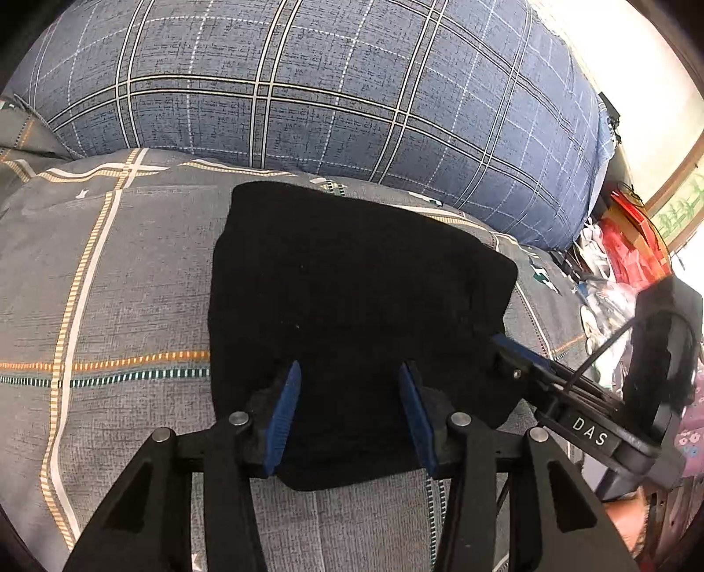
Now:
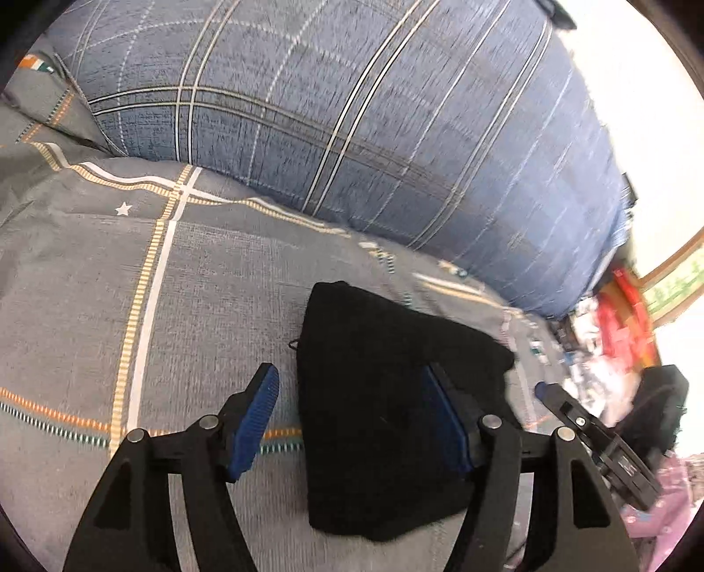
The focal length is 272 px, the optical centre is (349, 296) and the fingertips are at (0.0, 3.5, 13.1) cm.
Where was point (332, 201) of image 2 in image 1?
[274, 149]
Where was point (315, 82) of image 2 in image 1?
[229, 45]
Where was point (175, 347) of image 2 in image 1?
[111, 285]
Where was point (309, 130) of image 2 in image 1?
[232, 86]
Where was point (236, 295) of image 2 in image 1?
[170, 234]
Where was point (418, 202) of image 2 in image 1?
[361, 129]
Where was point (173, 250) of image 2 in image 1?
[119, 212]
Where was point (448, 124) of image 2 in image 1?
[370, 49]
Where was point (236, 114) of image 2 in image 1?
[166, 91]
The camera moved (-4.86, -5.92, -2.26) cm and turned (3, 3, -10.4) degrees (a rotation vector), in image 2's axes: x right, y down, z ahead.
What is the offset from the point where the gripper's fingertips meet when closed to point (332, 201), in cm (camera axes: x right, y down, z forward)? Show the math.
Same point in image 1: (274, 149)
Lens distortion: too large to triangulate
Estimated depth ≈ 28.9 cm
Right of the camera ≈ -1.9 cm
Down from the camera ≈ -10.5 cm
From the fingertips = (right, down, depth) − fingertips = (-1.9, -10.5, 28.9) − (0.0, 3.5, 13.1) = (-1.9, -14.0, 15.8) cm
Between the fingers? no
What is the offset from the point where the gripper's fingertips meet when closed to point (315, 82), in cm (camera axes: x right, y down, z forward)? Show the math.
Same point in image 1: (229, 45)
Lens distortion: too large to triangulate
Estimated depth ≈ 18.5 cm
Right of the camera ≈ -3.1 cm
Down from the camera ≈ -19.0 cm
From the fingertips = (right, down, depth) − fingertips = (-3.1, -19.0, 18.5) − (0.0, 3.5, 13.1) = (-3.1, -22.5, 5.4) cm
Between the fingers? no
